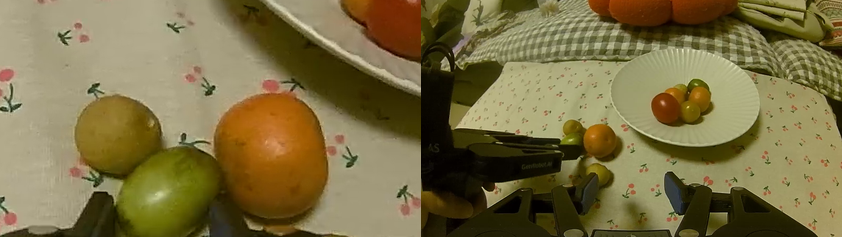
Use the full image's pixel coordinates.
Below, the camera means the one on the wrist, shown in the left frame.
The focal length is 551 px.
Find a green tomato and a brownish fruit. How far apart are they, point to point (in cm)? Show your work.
Green tomato: at (166, 195), depth ≈ 15.9 cm
Brownish fruit: at (118, 134), depth ≈ 17.1 cm
Offset across the image ≈ 2.3 cm
Depth offset = 17.1 - 15.9 = 1.2 cm
Total distance = √(offset across the image² + depth offset²) = √(2.3² + 1.2²) = 2.6 cm
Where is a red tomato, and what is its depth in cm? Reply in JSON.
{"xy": [408, 12], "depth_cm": 20.5}
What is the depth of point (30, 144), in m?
0.184
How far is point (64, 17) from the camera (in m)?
0.224
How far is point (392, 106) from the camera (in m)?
0.224
